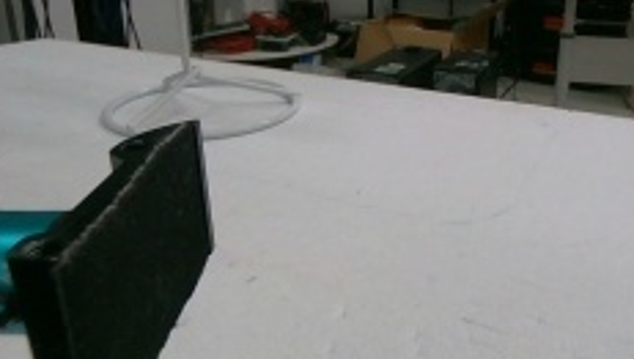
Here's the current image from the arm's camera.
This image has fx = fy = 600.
<question>Range to the point at [558, 215]? Answer in centimetres. A rough figure will do.</question>
<answer>28cm</answer>
<question>Is the point at [624, 179] more than 70cm from where the picture was taken?</question>
<answer>no</answer>
<question>Please tell me the depth of the point at [454, 124] as seen from the camera. Answer in centimetres. A rough figure will do.</question>
<answer>40cm</answer>
<question>camera distance: the point at [6, 89] less than the point at [539, 174]?</question>
<answer>no</answer>
<question>I'm trying to tell which is farther from the camera, the point at [435, 215] or the point at [528, 297].</question>
<answer>the point at [435, 215]</answer>
<question>Estimate the distance that separates the point at [558, 215] and the point at [528, 297]. Answer in centimetres. A rough figure will do.</question>
<answer>7cm</answer>
